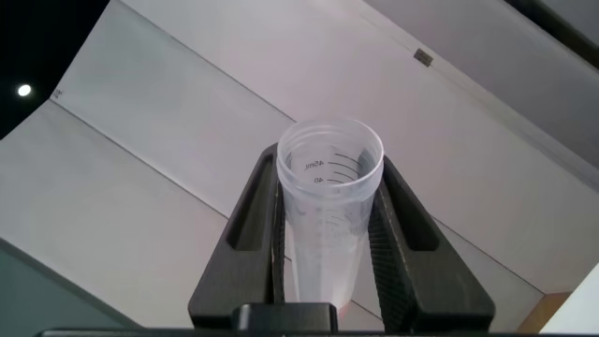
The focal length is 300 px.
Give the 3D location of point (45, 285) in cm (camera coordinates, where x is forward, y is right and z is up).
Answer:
(118.7, -98.5, -46.7)

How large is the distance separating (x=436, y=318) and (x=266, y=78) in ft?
3.17

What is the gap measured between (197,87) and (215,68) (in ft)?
0.31

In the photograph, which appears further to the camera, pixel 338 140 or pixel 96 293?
pixel 96 293

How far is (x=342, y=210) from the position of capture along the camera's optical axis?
0.315 feet

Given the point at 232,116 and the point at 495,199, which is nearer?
the point at 495,199

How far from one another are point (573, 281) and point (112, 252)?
152.8 cm

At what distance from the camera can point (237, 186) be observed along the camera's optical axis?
1.08 metres

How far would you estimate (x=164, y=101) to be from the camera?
3.502ft

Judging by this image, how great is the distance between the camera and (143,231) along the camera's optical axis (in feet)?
3.49

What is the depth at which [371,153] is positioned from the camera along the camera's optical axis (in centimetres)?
10.5

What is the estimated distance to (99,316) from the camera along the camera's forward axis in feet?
3.89

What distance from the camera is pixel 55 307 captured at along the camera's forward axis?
119.7cm

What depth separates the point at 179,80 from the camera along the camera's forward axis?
106.6 centimetres

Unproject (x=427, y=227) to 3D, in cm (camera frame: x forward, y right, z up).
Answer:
(8.5, 3.8, -1.7)

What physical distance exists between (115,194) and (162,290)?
38.0cm

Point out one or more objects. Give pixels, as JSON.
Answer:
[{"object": "clear graduated test tube", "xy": [330, 207]}]

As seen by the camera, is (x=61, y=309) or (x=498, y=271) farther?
(x=61, y=309)
